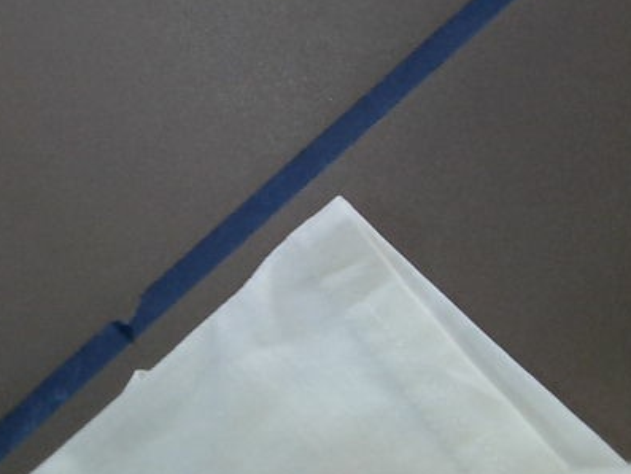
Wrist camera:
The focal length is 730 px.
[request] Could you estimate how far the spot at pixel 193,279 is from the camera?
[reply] ~8.8 in.
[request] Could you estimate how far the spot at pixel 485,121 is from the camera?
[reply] ~8.8 in.
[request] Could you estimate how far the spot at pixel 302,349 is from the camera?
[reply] ~8.2 in.
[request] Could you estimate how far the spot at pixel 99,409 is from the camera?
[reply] ~8.4 in.
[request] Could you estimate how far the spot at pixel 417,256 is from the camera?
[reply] ~8.4 in.
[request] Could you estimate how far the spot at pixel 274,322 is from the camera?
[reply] ~8.3 in.
